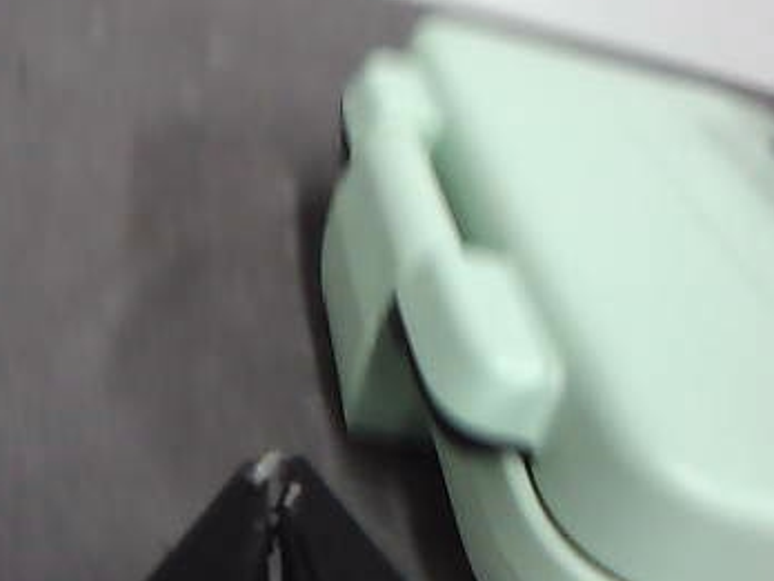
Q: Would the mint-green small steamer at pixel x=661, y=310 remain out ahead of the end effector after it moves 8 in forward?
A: No
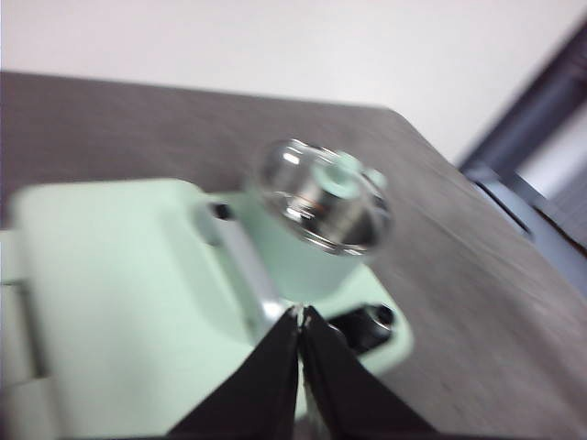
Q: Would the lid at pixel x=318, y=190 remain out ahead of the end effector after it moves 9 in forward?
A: Yes
